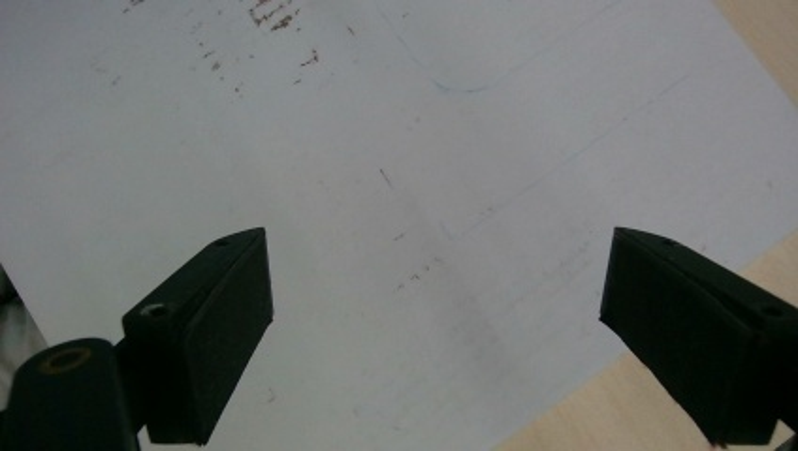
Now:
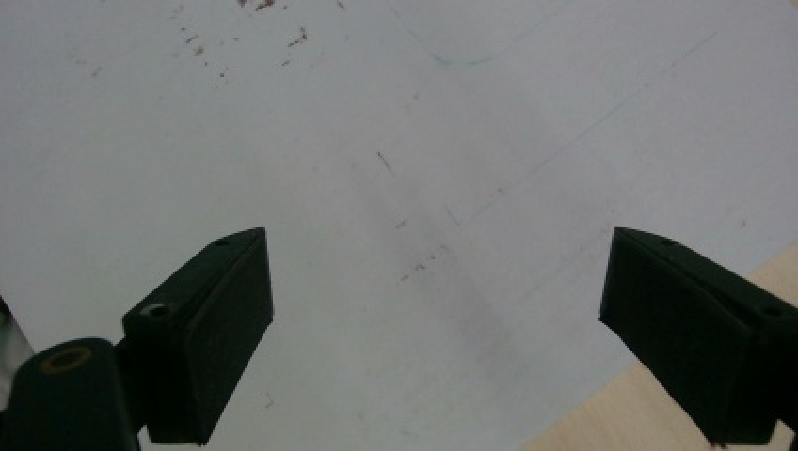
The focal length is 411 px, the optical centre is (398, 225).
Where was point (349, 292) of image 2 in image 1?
[349, 297]
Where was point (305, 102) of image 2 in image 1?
[314, 119]
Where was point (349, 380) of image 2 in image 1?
[346, 378]
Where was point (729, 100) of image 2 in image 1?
[695, 137]
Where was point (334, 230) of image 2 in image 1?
[337, 239]
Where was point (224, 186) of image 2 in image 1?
[236, 195]
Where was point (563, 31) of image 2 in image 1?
[553, 66]
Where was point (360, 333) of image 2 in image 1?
[358, 336]
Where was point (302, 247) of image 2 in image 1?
[306, 254]
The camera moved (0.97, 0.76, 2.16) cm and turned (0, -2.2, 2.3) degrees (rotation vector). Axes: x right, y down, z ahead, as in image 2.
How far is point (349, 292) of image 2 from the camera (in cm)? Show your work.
In image 1: (349, 297)
Lens distortion: small
Corrected for the turn = (349, 297) rotated by (0, 2.2, -2.3) degrees = (368, 298)
Shift in x = 368 - 349 = 19 px
Pixels from centre = 368 - 398 = -30 px
Depth = (focal length * move right - pixels from centre * move ahead) / shift = (411 * 0.97 - (-30) * 2.16) / 19 = (398.67 - (-64.8)) / 19 = 463.47 / 19 = 24.4 cm
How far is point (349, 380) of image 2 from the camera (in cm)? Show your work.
In image 1: (346, 378)
Lens distortion: small
Corrected for the turn = (346, 378) rotated by (0, 2.2, -2.3) degrees = (368, 379)
Shift in x = 368 - 349 = 19 px
Pixels from centre = 368 - 398 = -30 px
Depth = (focal length * move right - pixels from centre * move ahead) / shift = (411 * 0.97 - (-30) * 2.16) / 19 = (398.67 - (-64.8)) / 19 = 463.47 / 19 = 24.4 cm
